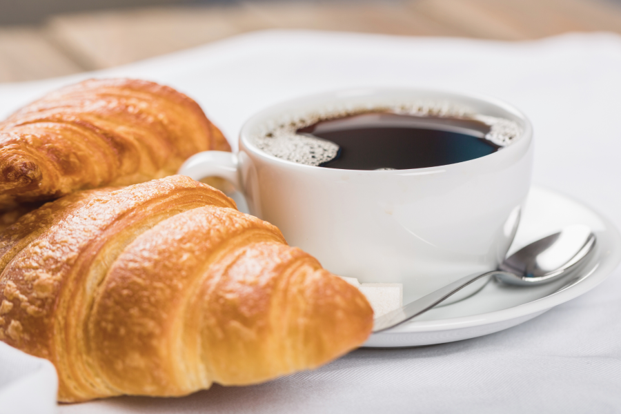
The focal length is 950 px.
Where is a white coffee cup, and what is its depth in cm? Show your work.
Location: (386, 202)
Edges: (179, 172), (518, 213)
Apparent size = sqrt((518 - 179)^2 + (213 - 172)^2) = 341 px
Physical size: about 9.9 cm
Depth = focal length * physical size / apparent size = 950 * 9.9 / 341 = 27.6 cm
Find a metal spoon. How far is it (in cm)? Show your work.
Location: (512, 270)
Edges: (373, 324), (595, 239)
Apparent size = sqrt((595 - 373)^2 + (324 - 239)^2) = 238 px
Physical size: about 7.4 cm
Depth = focal length * physical size / apparent size = 950 * 7.4 / 238 = 29.5 cm
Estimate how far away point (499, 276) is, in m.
0.29
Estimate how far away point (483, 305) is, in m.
0.28
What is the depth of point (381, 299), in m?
0.26
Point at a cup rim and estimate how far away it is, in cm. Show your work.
Location: (380, 93)
Edges: (241, 128), (531, 124)
Apparent size = sqrt((531 - 241)^2 + (128 - 124)^2) = 290 px
Physical size: about 9.8 cm
Depth = focal length * physical size / apparent size = 950 * 9.8 / 290 = 32.1 cm
